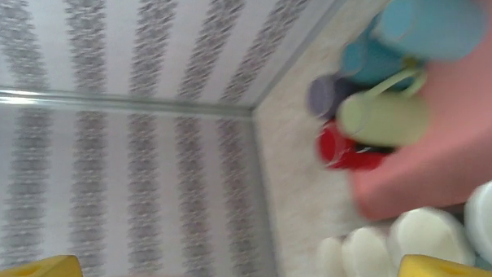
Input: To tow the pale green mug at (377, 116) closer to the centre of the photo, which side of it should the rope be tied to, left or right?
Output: left
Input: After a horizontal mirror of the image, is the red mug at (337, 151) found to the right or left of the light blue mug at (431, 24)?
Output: right
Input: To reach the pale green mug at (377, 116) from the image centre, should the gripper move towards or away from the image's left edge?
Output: away from
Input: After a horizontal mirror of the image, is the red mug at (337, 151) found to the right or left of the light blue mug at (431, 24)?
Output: right
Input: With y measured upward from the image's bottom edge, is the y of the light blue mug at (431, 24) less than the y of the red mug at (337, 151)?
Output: no
